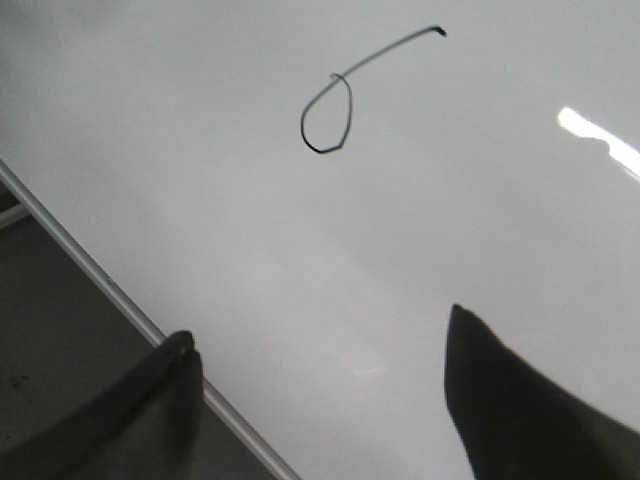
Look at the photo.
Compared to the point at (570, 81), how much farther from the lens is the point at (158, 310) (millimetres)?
169
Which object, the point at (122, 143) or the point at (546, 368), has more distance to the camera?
point at (122, 143)
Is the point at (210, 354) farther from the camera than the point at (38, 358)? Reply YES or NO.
NO
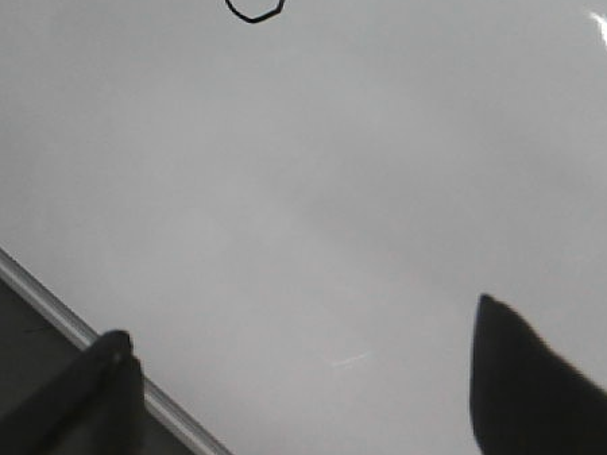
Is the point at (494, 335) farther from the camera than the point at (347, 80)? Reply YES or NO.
NO
